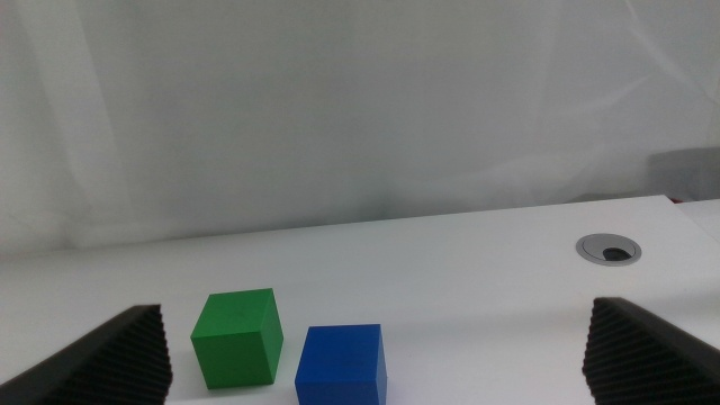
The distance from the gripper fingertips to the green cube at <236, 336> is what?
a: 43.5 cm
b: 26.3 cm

b

